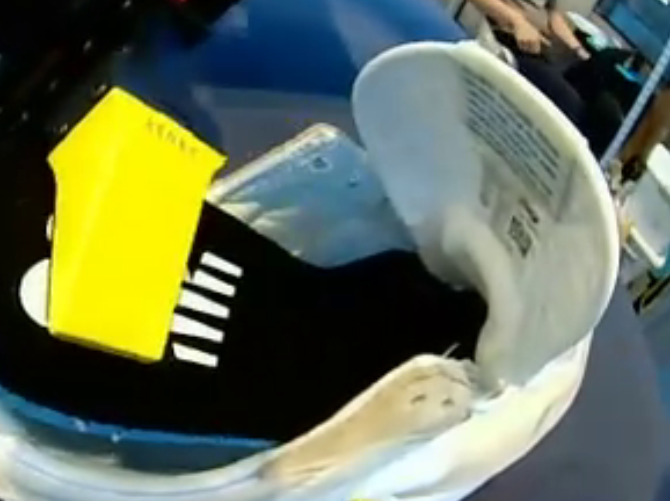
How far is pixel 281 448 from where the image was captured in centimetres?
10.0

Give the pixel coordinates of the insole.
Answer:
[339,346]

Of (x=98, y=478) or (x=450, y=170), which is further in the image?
(x=450, y=170)

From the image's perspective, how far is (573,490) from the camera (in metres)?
0.24

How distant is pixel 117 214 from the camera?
0.07 metres

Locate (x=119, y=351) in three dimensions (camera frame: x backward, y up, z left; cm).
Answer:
(-7.3, -1.6, 3.5)

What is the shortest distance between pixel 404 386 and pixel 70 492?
0.259ft

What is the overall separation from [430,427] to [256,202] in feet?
0.26

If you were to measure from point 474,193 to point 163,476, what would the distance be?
0.10m

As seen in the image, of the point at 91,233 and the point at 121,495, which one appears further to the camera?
the point at 121,495

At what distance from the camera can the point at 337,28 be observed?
0.46 m

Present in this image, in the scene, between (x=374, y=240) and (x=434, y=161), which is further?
(x=374, y=240)

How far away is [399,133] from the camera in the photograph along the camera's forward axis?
0.13m

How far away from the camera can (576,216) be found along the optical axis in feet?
0.32

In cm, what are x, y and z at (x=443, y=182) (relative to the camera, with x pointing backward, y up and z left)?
(-13.0, 1.8, -3.0)

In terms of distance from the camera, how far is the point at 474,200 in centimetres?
12.5

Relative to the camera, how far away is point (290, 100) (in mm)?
350

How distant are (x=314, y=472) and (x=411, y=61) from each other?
0.315 feet
